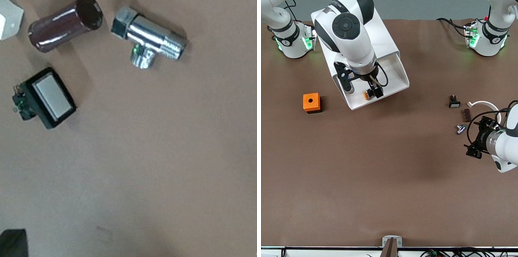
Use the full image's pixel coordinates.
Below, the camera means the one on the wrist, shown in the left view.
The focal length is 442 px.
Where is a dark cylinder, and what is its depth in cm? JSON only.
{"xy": [64, 25], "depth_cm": 35.6}
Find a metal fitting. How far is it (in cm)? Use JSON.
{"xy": [150, 36], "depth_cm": 34.2}
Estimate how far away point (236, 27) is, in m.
0.33
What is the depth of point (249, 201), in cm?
40.3
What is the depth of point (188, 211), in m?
0.44
